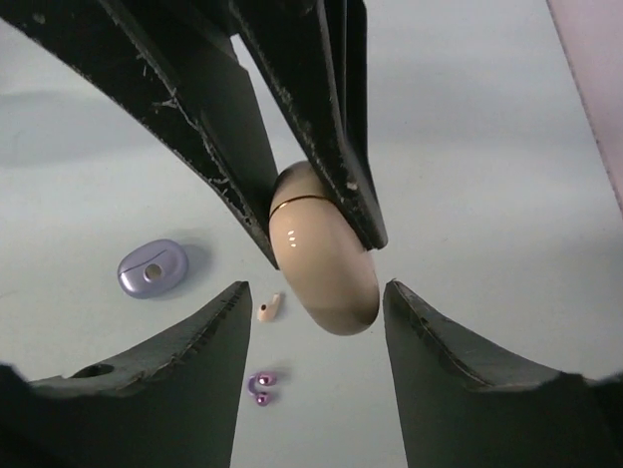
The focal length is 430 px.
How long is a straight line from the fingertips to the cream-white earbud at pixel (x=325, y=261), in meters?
0.037 m.
